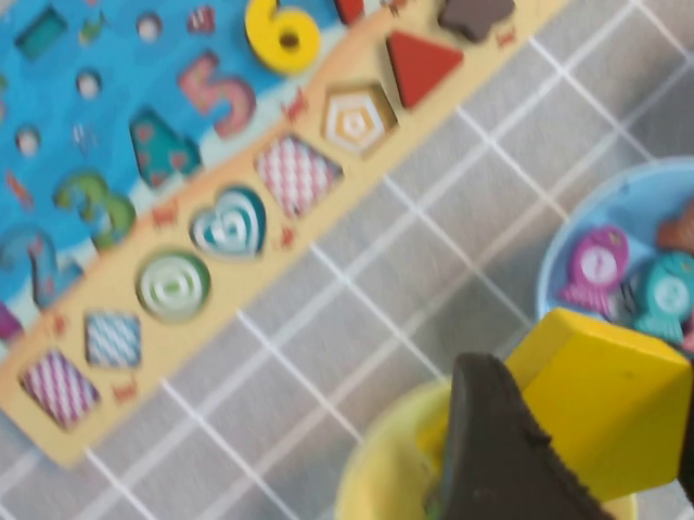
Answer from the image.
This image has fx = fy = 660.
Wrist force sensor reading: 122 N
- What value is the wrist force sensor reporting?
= 122 N
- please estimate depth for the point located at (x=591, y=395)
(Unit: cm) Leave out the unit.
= 11.9
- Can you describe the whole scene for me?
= A gripper with dark fingers is holding a bright yellow block above a grey tiled surface with pale lines. A wooden puzzle board with colourful numbers and shapes lies to the left. A yellow container is below the gripper, and a blue one holding small colourful toys is on the right.
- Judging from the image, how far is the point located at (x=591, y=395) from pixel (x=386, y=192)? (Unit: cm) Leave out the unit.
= 21.7
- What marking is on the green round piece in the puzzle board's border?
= Pale concentric rings or a swirl
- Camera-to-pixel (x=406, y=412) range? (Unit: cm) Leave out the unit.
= 29.8
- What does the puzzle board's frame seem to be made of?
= It seems to be made of light-coloured wood.
